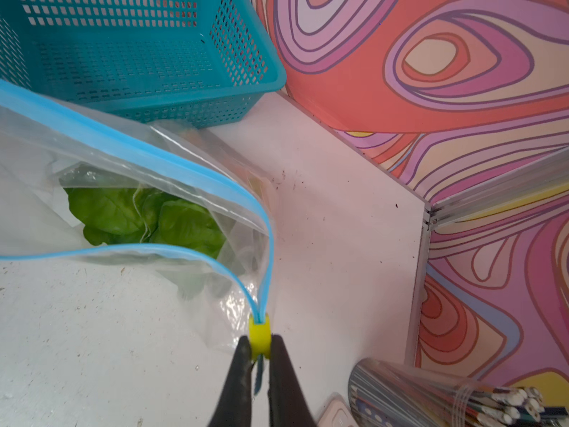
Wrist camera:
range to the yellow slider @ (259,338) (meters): 0.090
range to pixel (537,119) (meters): 0.419
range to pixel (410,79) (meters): 0.439
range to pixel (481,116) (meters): 0.443
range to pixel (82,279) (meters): 0.252
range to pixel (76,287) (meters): 0.247
